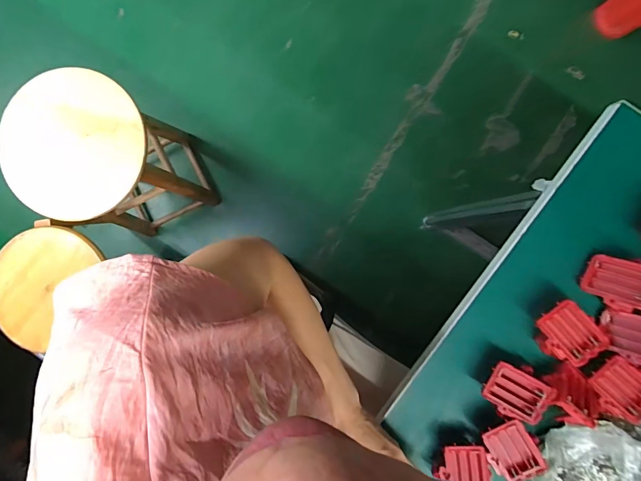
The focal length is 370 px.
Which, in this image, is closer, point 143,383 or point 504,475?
point 143,383

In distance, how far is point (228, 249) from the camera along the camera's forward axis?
323 millimetres

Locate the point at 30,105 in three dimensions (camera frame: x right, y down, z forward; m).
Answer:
(-0.534, -0.248, 0.628)

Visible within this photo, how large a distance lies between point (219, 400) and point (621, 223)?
515mm

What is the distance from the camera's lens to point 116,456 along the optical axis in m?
0.153

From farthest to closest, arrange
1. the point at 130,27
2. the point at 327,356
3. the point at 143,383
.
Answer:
the point at 130,27, the point at 327,356, the point at 143,383

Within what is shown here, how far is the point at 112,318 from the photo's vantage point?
0.186 m

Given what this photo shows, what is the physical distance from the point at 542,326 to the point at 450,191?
0.789m

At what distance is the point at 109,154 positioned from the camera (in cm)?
66.8

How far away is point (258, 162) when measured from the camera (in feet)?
4.032

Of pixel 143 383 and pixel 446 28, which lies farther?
pixel 446 28

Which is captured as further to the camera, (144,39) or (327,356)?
(144,39)

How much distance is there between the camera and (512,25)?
4.008 feet

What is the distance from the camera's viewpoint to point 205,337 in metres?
0.200

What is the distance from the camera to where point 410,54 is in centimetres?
120.8

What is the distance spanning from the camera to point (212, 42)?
122.7cm

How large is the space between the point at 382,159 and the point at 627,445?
0.884 meters

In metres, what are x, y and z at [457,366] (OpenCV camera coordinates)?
(0.173, 0.162, 0.501)

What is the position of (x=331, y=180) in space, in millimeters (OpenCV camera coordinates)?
(27, -185, 1172)

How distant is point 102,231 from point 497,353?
1059mm

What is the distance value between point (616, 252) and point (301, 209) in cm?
84.3

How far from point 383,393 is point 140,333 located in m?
0.444

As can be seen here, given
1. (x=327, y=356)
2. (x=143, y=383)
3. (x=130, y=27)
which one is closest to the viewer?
(x=143, y=383)
